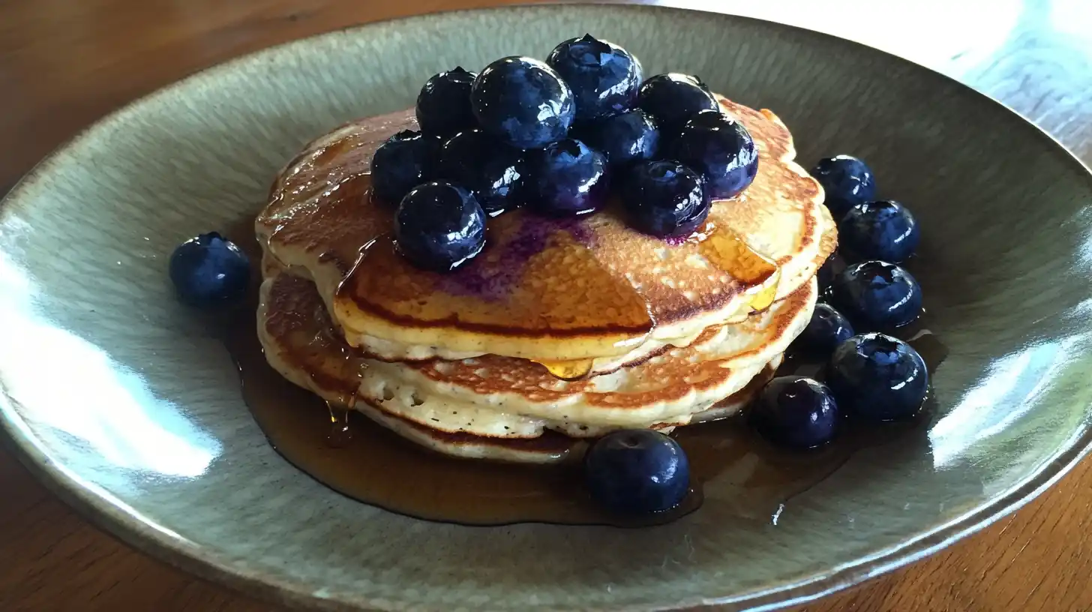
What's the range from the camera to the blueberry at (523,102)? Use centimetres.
17.6 cm
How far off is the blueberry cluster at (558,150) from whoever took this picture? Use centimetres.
18.2 cm
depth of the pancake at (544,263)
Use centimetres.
18.6 cm
